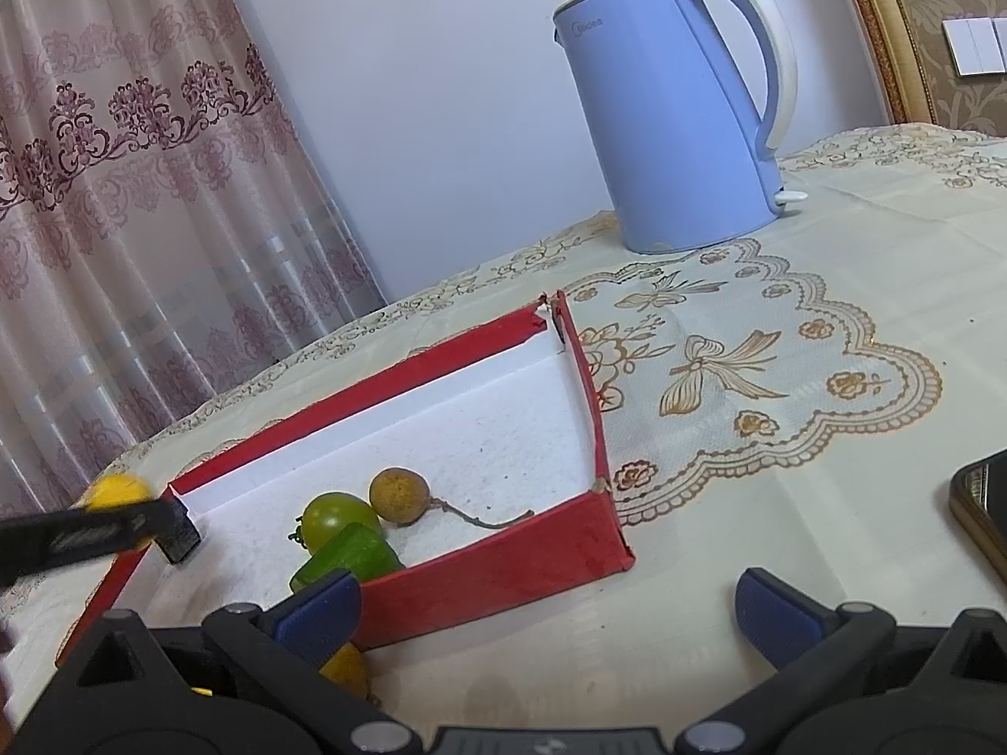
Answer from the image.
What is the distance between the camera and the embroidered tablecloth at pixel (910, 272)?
~26.2 cm
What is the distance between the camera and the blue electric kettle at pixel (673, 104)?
~36.9 cm
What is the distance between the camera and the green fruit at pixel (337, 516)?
~22.7 cm
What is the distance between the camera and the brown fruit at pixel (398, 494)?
~24.0 cm
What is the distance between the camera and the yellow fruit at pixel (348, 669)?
~16.4 cm
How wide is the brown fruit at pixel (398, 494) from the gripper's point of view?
~2.6 cm
